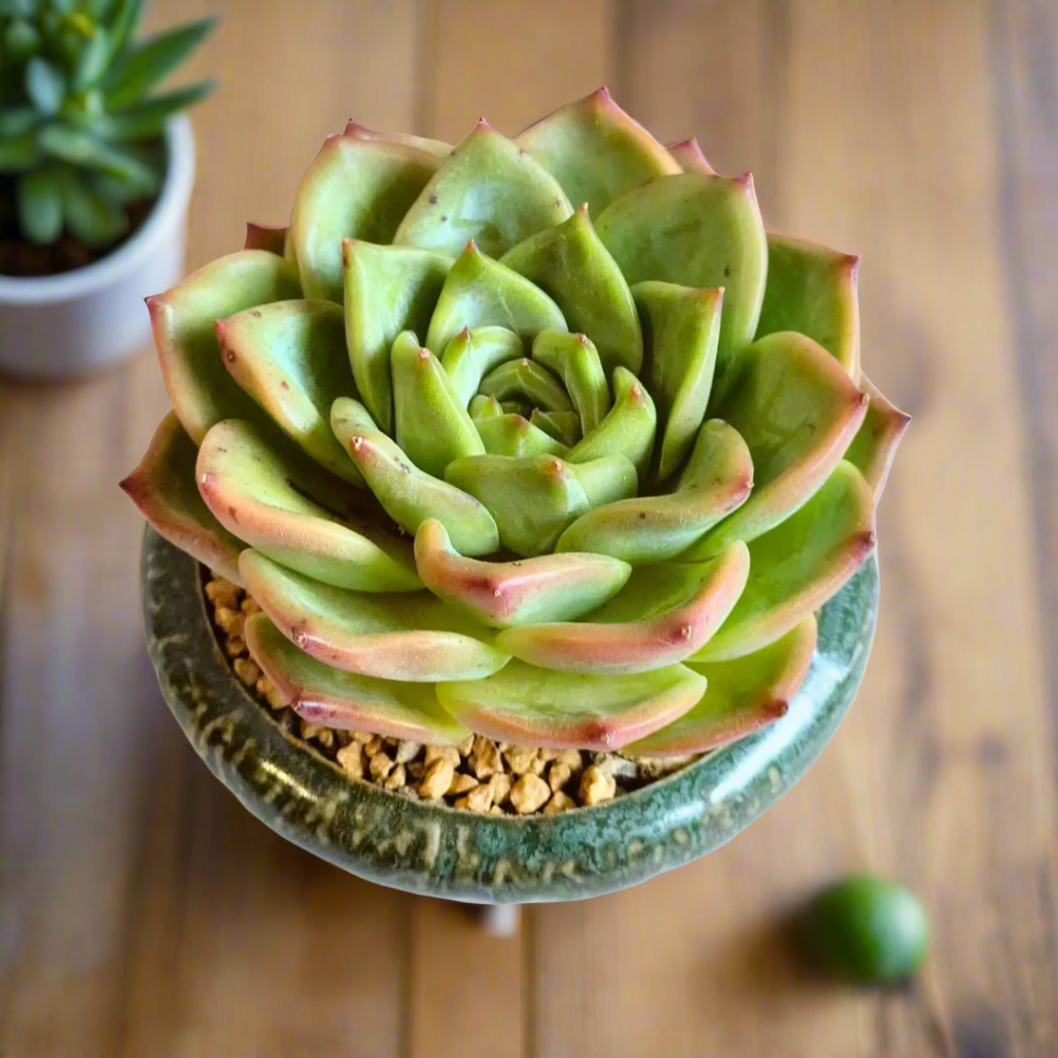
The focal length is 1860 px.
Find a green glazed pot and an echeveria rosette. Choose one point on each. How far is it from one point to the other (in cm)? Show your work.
Green glazed pot: at (466, 836), depth ≈ 28.4 cm
Echeveria rosette: at (526, 438), depth ≈ 27.1 cm
Difference across the image ≈ 6.1 cm
Depth difference = 28.4 − 27.1 = 1.3 cm
Distance = √(difference across the image² + depth difference²) = √(6.1² + 1.3²) = 6.2 cm
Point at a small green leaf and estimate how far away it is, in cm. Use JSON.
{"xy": [153, 113], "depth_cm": 39.2}
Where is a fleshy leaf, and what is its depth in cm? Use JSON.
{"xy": [572, 706], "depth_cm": 26.3}
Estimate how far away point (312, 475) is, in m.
0.288
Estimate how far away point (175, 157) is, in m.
0.401
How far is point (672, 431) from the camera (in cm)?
27.7
